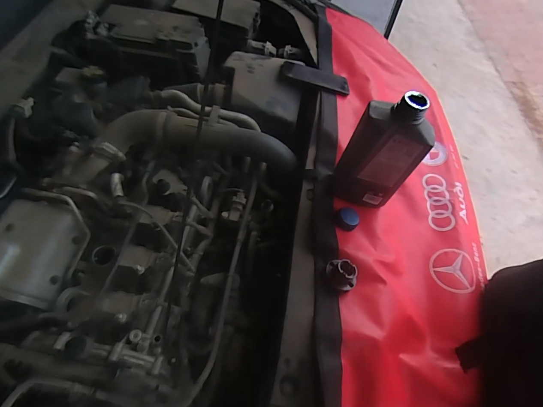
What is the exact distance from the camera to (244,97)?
2.213 ft

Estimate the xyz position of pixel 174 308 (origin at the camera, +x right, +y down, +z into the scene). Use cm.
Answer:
(-15.9, 17.2, 50.9)

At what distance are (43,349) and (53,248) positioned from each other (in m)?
0.177

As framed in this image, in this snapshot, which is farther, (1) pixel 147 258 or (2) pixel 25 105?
(2) pixel 25 105

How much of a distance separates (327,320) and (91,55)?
85.3 centimetres

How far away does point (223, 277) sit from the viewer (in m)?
0.544

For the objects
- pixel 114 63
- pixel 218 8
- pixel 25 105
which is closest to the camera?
pixel 25 105

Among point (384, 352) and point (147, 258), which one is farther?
point (147, 258)

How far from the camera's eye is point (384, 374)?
47.0 cm

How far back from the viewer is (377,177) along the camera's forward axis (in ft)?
1.711

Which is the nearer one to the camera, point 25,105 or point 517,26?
point 517,26

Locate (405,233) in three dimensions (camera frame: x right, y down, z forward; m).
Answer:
(0.262, 0.059, 0.608)

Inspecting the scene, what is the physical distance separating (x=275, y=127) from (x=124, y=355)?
52.7cm

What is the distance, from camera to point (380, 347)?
0.474m

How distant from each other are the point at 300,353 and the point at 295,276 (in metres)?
0.112

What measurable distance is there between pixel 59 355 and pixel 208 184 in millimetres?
364

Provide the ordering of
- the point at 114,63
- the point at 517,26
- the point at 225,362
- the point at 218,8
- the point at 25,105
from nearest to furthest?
the point at 517,26 → the point at 225,362 → the point at 25,105 → the point at 114,63 → the point at 218,8

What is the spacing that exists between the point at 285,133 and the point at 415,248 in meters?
0.374

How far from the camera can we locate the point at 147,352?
1.631ft

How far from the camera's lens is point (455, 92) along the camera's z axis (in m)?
0.543

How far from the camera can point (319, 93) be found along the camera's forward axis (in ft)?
2.354

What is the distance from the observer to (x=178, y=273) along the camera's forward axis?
52.4cm

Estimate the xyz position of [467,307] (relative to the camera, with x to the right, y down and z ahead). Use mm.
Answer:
(341, 182, 540)
